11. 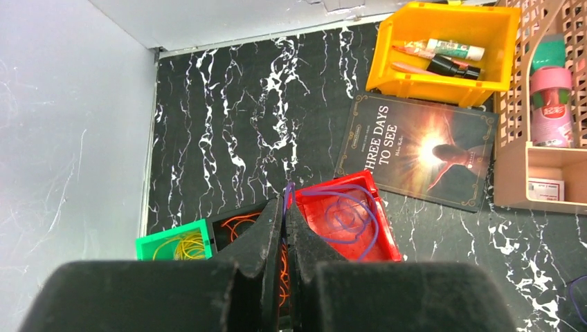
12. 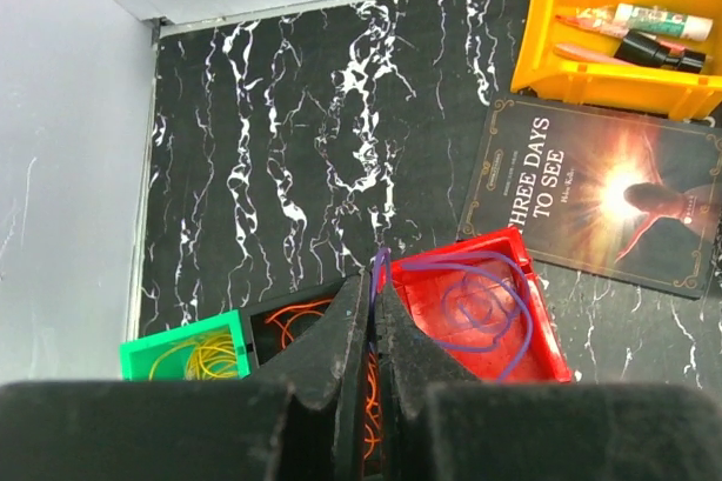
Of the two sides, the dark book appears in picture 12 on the right.
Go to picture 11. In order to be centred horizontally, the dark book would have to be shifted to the left.
